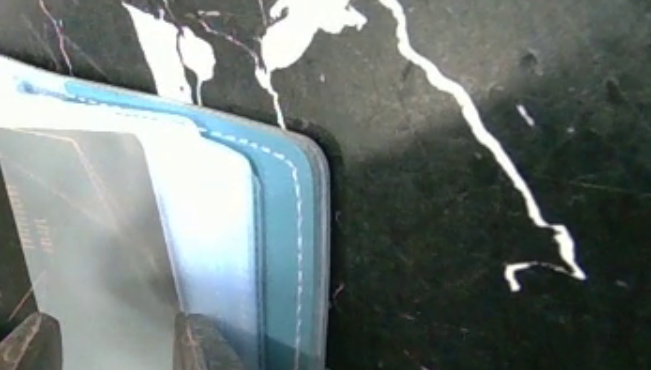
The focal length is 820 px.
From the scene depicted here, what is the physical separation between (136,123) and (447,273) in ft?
0.189

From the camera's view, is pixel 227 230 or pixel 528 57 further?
pixel 227 230

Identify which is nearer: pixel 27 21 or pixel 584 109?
pixel 584 109

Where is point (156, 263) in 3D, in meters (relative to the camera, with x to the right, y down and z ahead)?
(-0.031, 0.015, 0.147)

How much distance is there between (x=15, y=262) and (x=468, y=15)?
0.402ft

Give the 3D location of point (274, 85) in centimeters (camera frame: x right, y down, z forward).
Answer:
(-0.8, -1.4, 12.1)

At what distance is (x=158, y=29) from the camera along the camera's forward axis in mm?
132

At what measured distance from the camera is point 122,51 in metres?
0.141

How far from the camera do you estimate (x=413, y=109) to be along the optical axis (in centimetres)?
10.7

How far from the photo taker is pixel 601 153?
95mm

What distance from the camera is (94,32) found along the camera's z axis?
0.473 feet

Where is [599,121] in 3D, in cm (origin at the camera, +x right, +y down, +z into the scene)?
(2.8, -0.6, 9.3)

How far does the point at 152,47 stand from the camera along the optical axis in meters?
0.135

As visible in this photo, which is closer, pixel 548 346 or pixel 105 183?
pixel 548 346

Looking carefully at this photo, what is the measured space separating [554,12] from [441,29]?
0.013 meters

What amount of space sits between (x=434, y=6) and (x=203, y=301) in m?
0.069

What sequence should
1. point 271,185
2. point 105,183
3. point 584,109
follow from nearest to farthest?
point 584,109
point 271,185
point 105,183

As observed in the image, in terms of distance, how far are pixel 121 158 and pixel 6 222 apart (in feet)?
0.158

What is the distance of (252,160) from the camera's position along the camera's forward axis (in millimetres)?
125

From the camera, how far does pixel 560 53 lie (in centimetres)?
9.3

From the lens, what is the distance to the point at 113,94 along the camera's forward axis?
0.143 meters

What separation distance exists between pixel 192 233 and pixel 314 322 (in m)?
0.026

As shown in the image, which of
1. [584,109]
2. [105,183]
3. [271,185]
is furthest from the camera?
[105,183]
